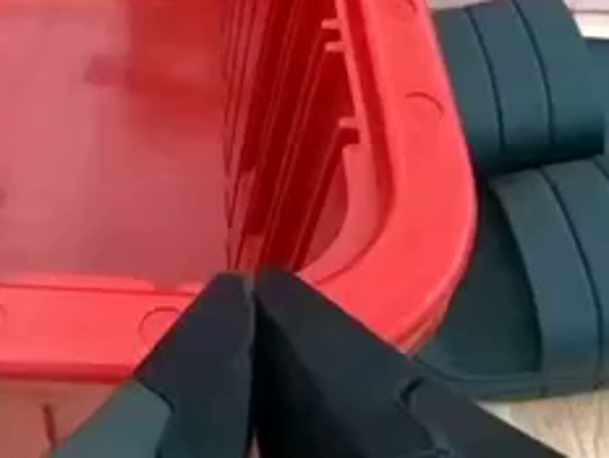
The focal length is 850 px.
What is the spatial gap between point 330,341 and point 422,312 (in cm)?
8.3

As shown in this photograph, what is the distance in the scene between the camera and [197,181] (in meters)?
0.405

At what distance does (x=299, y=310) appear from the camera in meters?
0.092

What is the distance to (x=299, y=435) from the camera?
8.3cm

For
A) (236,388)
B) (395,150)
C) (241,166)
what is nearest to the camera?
(236,388)

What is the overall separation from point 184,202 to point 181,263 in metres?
0.033

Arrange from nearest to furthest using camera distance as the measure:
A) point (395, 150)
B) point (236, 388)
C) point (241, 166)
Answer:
point (236, 388) < point (395, 150) < point (241, 166)

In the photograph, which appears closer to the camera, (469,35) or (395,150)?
(395,150)

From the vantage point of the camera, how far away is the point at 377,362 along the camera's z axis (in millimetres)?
80

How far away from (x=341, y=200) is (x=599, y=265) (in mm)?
210

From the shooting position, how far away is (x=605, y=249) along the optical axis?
369 mm

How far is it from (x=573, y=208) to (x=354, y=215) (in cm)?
21.4

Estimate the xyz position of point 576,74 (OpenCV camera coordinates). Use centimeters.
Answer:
(12.2, -7.1, 40.2)

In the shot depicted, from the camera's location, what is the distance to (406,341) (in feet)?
0.536

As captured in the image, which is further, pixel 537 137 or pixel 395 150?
pixel 537 137

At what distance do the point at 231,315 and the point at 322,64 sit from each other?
136 millimetres

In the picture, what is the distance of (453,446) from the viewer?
0.215 ft

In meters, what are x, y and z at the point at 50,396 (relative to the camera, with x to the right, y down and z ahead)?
(-0.046, 0.030, 0.152)

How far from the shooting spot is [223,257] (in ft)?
1.264

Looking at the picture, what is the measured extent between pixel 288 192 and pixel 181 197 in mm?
155

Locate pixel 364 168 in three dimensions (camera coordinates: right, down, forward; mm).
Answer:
(12, -13, 188)

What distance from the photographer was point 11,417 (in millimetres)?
171

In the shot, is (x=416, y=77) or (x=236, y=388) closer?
(x=236, y=388)
